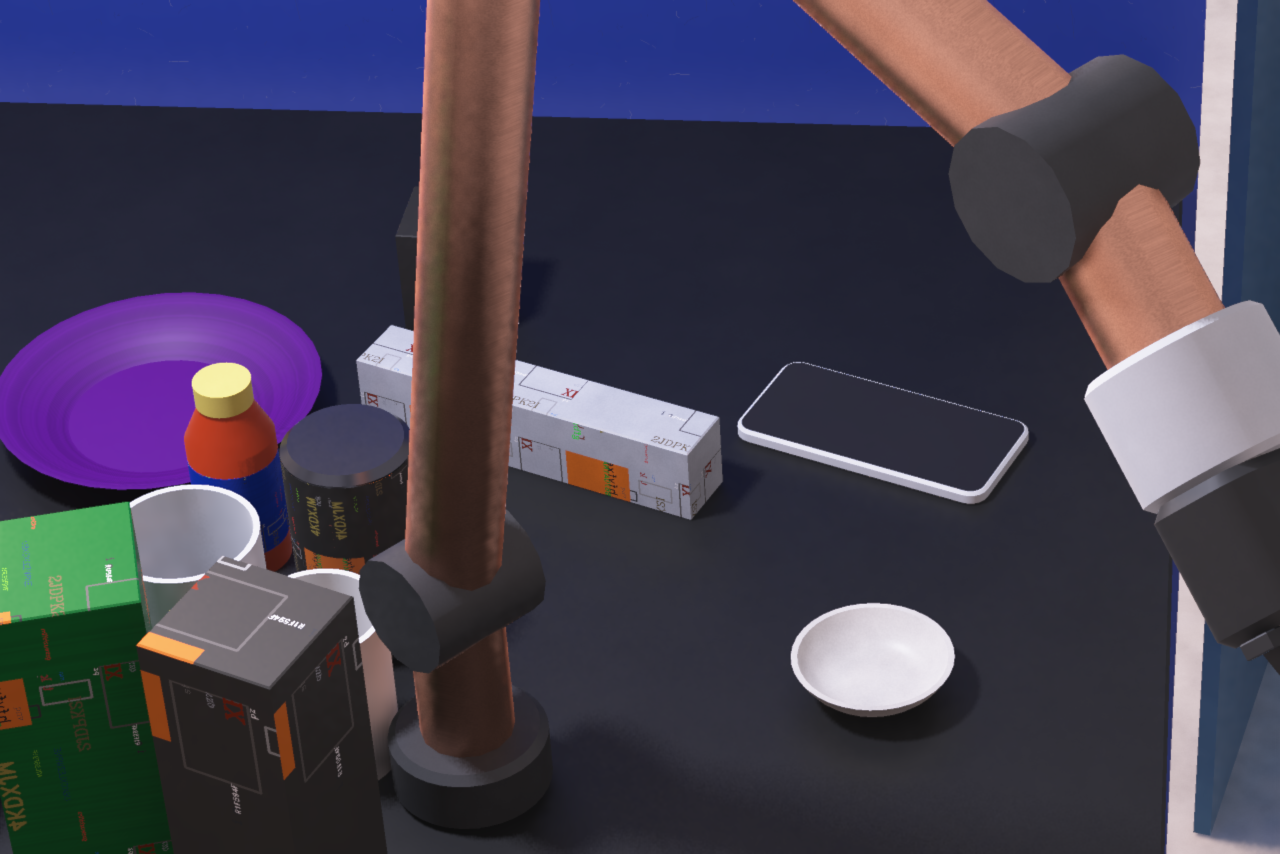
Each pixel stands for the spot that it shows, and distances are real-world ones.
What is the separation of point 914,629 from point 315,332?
441 mm

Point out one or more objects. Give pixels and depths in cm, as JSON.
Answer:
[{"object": "box", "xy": [579, 431], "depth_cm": 190.4}, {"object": "phone", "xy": [884, 432], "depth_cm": 194.0}]

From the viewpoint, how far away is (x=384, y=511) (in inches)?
69.45

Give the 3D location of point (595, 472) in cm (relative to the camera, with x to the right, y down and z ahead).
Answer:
(-2.4, 2.4, 191.6)

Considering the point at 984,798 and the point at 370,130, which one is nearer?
the point at 984,798

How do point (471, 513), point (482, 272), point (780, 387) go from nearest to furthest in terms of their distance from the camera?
point (482, 272) < point (471, 513) < point (780, 387)

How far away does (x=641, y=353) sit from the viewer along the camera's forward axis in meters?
2.02

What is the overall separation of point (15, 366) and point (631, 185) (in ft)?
1.29

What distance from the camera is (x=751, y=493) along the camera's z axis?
191.7cm

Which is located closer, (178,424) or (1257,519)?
(1257,519)

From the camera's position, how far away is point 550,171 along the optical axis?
217.9 centimetres

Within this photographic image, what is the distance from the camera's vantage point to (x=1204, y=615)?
3.969 feet

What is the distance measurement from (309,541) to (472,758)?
0.15m

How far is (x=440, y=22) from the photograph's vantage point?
4.662ft

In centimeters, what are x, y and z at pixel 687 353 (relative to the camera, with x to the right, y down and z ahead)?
(2.7, -4.1, 202.2)

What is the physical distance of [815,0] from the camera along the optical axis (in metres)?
1.26

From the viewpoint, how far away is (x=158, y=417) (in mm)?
1993

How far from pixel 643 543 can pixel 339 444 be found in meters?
0.20
